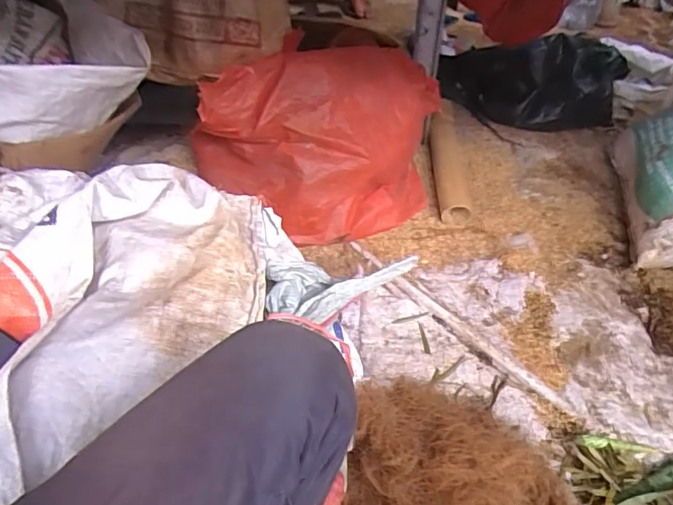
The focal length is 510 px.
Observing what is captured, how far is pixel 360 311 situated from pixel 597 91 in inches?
37.82

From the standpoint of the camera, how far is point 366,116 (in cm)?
108.9

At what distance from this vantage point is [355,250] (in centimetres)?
115.4

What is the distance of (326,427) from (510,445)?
0.471 m

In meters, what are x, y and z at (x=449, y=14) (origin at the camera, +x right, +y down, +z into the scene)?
(0.479, -1.004, 2.178)

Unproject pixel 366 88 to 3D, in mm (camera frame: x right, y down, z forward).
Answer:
(65, -343, 1082)

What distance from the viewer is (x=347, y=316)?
1.019 m

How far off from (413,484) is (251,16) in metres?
0.897

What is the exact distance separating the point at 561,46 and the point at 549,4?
0.694ft

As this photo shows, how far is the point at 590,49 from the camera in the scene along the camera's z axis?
145.4 cm

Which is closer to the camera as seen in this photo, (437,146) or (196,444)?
(196,444)

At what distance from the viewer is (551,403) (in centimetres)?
86.0

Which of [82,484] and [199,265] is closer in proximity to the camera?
[82,484]

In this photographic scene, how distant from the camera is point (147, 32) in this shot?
1.074m

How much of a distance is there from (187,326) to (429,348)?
0.500m

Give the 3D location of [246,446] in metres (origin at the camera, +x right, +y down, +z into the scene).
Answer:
(-0.061, 0.131, 0.344)

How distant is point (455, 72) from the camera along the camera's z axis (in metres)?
1.615

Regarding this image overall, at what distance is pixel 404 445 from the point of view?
692 millimetres

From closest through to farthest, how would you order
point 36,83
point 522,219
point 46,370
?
point 46,370 < point 36,83 < point 522,219

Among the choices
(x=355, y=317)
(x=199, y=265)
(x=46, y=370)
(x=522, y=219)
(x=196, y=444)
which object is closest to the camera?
(x=196, y=444)

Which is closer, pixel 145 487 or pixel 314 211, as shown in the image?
pixel 145 487

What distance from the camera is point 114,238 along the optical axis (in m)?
0.770

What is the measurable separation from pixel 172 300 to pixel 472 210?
859 millimetres
